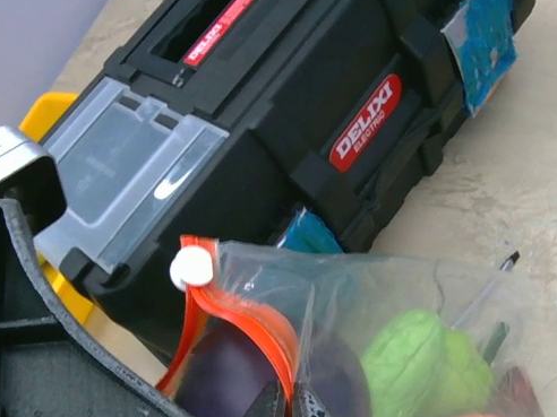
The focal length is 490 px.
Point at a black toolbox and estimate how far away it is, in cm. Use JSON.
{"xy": [272, 105], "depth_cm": 27.5}
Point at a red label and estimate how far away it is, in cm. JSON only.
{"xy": [378, 107], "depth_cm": 33.0}
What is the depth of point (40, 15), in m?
0.79
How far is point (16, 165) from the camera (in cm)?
17.3
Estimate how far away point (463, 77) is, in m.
0.35
